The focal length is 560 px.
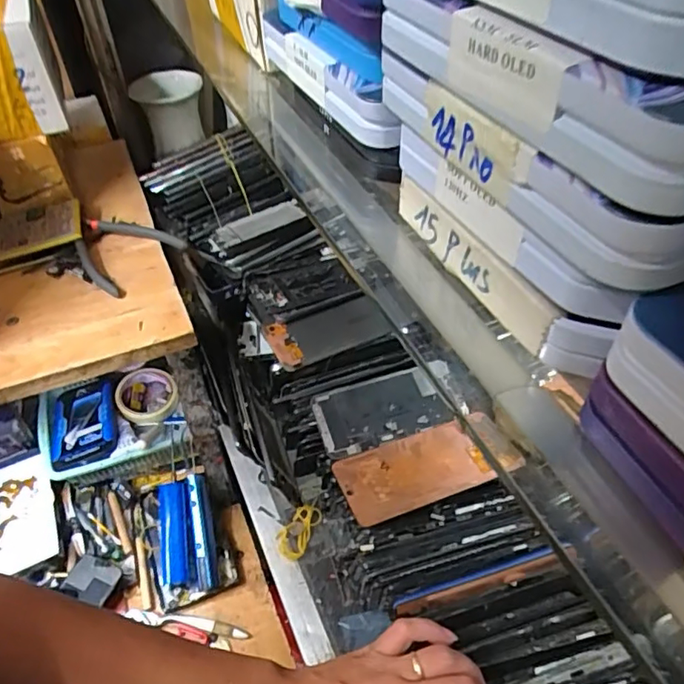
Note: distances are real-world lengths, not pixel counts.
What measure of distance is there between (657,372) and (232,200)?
64.1 cm

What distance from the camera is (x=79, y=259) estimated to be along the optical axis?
54.3cm

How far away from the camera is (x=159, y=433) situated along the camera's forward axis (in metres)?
0.849

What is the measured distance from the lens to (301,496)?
1.838ft

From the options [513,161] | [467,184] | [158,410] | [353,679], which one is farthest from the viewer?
[158,410]

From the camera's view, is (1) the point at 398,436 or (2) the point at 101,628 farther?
(1) the point at 398,436

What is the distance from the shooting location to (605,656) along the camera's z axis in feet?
1.339

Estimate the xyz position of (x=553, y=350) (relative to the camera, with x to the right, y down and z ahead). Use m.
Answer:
(0.049, 0.002, 0.133)

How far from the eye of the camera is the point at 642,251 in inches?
3.94

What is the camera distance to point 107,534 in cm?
75.1

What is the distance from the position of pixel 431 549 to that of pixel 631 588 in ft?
0.541

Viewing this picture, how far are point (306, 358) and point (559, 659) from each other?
32.5 centimetres

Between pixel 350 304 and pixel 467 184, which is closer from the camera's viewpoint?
pixel 467 184

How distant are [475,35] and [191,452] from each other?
79.3cm

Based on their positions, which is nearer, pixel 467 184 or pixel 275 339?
pixel 467 184

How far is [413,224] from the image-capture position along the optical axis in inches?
6.89

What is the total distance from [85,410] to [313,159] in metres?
0.732

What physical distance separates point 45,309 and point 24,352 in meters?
0.053

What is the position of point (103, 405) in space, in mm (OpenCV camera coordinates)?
(-365, 98, 837)

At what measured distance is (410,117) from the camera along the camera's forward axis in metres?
0.156

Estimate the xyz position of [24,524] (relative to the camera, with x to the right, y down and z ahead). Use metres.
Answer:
(-0.434, 0.248, 0.734)

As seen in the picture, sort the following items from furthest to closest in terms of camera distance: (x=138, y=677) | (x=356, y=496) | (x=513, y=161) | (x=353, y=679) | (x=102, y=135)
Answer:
(x=102, y=135), (x=356, y=496), (x=353, y=679), (x=138, y=677), (x=513, y=161)

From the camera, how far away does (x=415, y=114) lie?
0.152 metres
